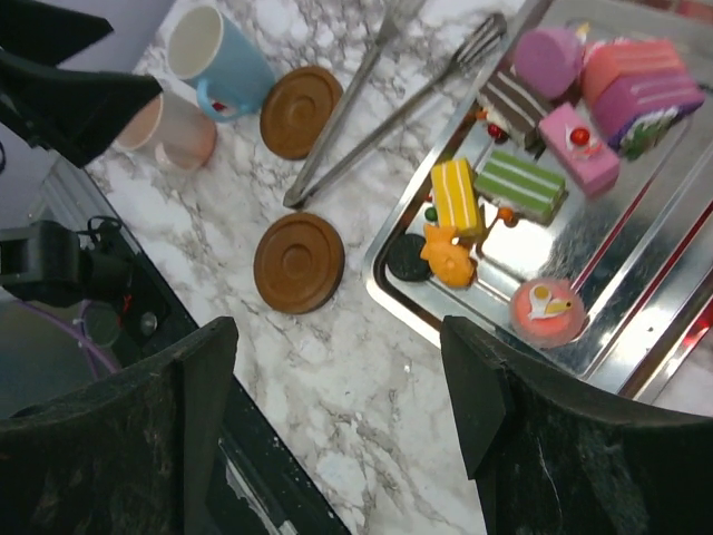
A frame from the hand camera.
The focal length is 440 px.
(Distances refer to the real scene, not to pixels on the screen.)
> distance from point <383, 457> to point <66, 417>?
376 mm
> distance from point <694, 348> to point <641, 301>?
46 mm
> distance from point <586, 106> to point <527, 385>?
360 mm
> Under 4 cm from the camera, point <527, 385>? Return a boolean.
False
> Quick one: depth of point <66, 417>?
66 mm
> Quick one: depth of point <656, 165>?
338 mm
